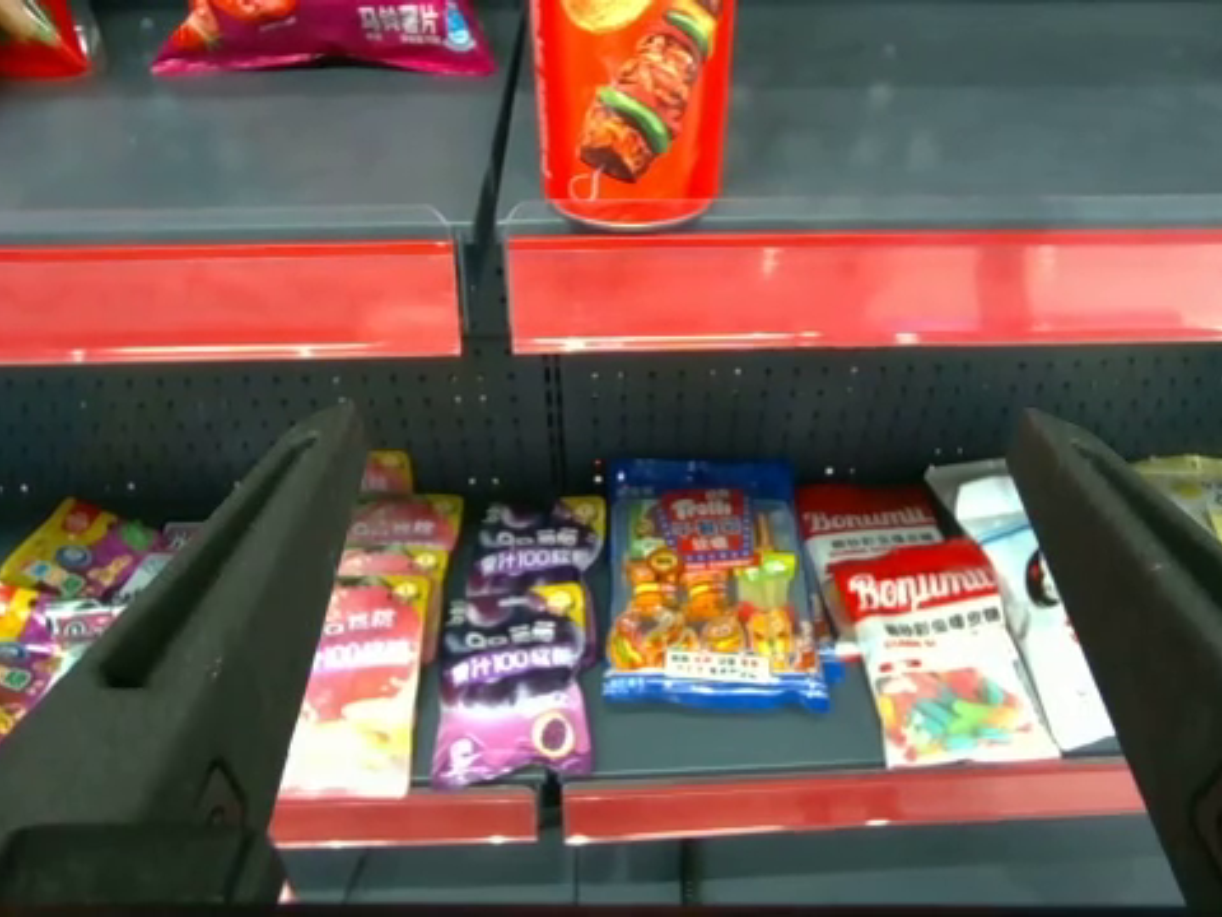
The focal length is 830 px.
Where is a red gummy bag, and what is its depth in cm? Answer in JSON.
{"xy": [232, 36], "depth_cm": 40.2}
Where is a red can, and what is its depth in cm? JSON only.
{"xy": [635, 54], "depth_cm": 24.9}
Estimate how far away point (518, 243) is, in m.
0.280
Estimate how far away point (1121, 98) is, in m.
0.379
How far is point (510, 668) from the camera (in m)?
0.612
